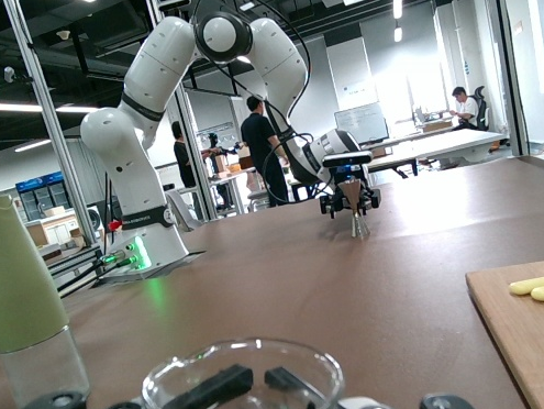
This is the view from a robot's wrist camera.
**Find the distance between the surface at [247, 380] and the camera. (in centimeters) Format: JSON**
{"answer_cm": 14.1}

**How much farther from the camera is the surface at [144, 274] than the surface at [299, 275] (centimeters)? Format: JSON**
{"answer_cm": 28.1}

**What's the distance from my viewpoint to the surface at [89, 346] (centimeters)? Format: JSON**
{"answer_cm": 63.0}

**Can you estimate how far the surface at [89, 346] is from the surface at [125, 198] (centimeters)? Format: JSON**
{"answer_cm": 45.7}

